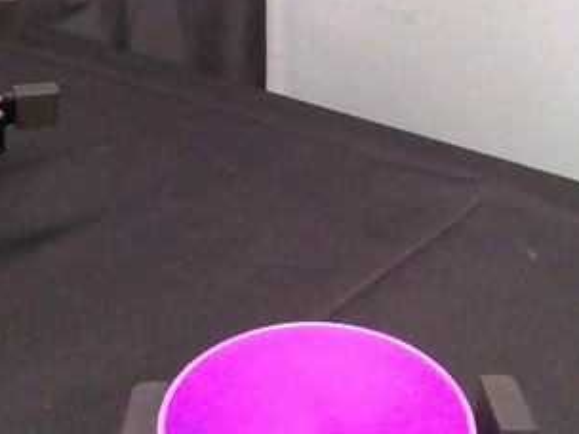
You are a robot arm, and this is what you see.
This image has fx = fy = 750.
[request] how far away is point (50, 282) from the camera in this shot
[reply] Roughly 34.4 centimetres.
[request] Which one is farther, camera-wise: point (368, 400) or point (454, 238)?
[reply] Point (454, 238).
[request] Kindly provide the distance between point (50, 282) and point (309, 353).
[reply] Roughly 19.8 centimetres.
